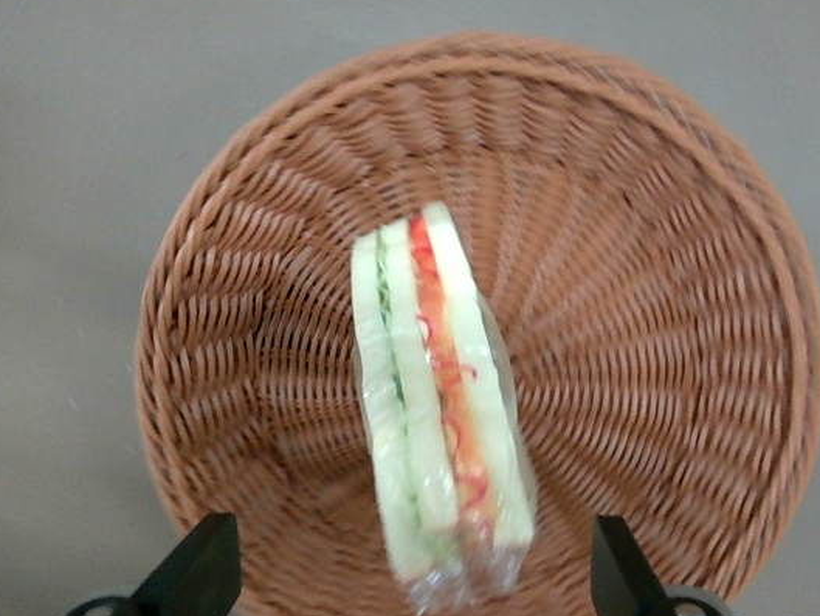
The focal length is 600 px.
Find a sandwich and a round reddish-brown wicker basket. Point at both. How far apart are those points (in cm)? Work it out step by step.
Sandwich: at (439, 419), depth ≈ 20.4 cm
Round reddish-brown wicker basket: at (661, 309), depth ≈ 29.0 cm
Difference across the image ≈ 11.1 cm
Depth difference = 29.0 - 20.4 = 8.6 cm
Total distance = √(difference across the image² + depth difference²) = √(11.1² + 8.6²) = 14.0 cm
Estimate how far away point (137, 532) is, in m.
0.321
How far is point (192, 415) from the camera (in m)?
0.268
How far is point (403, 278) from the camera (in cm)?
24.1
